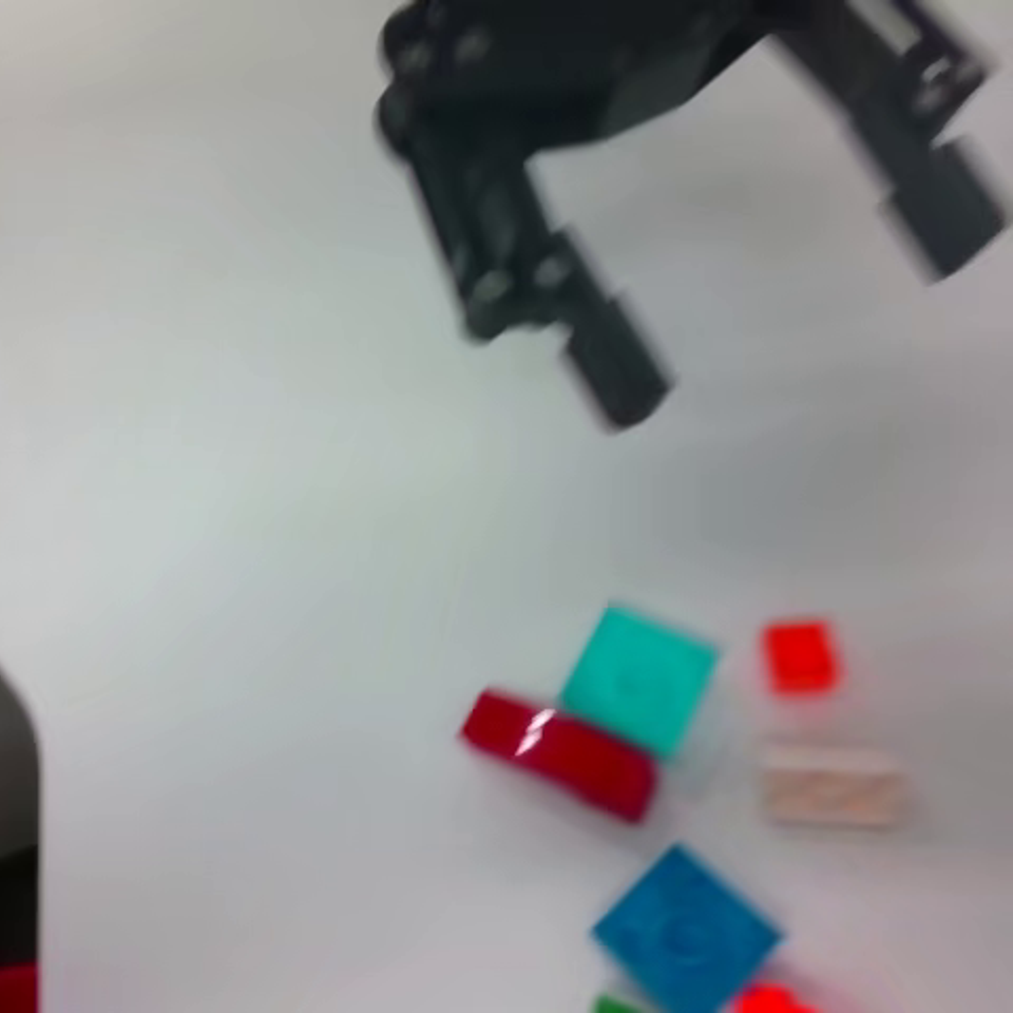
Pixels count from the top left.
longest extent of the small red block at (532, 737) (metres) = 0.049
